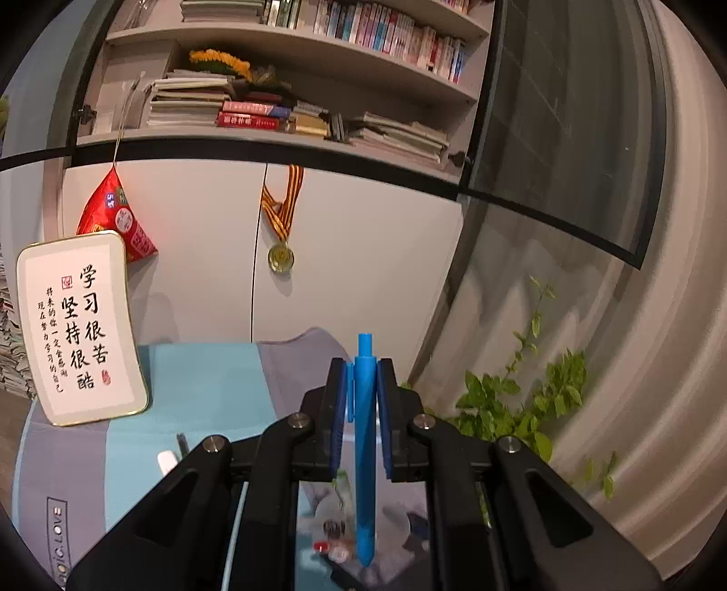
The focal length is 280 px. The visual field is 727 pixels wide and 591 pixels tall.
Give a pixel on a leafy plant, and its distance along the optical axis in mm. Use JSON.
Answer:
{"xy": [490, 418], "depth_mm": 441}

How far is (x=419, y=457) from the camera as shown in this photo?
0.221 feet

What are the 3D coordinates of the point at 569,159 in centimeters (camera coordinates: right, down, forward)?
(46.4, -31.2, 45.0)

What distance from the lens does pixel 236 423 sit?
1.025 ft

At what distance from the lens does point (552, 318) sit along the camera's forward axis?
552 millimetres

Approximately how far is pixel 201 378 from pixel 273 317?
0.305m

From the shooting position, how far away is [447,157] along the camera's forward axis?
2.379ft

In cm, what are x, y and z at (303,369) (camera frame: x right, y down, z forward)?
(-10.3, 12.2, 44.8)

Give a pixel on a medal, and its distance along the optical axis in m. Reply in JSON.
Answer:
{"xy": [281, 257], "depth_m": 0.578}

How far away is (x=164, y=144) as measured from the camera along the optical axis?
393mm

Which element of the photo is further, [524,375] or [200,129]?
[524,375]

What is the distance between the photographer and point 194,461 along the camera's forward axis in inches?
2.13

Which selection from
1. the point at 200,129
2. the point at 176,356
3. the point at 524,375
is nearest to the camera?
the point at 176,356

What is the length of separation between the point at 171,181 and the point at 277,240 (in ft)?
0.892

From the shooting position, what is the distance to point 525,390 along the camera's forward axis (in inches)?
23.57

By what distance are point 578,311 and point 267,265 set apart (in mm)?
714

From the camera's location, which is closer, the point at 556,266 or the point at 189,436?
the point at 189,436

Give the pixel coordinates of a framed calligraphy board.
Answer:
(77, 327)

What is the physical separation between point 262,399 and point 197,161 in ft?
1.503

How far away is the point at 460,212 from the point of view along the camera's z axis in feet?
2.357

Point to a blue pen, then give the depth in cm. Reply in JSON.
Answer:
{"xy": [364, 436], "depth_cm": 10.8}
